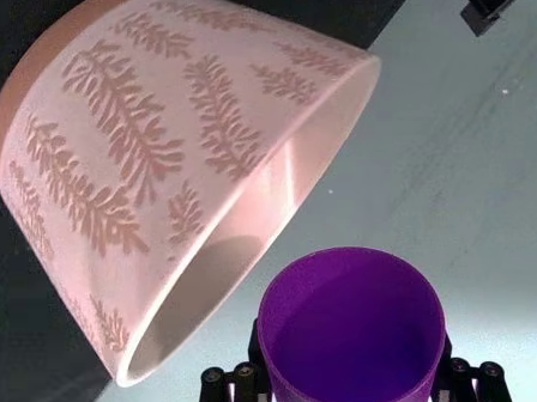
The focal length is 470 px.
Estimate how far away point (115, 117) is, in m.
0.117
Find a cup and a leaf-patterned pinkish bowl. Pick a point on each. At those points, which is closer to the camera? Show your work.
Cup: pixel (351, 326), depth ≈ 16.5 cm
Leaf-patterned pinkish bowl: pixel (164, 128), depth ≈ 11.3 cm
Comparison: 11.3 < 16.5
Answer: leaf-patterned pinkish bowl
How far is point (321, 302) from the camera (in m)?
0.165
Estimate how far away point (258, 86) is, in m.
0.117
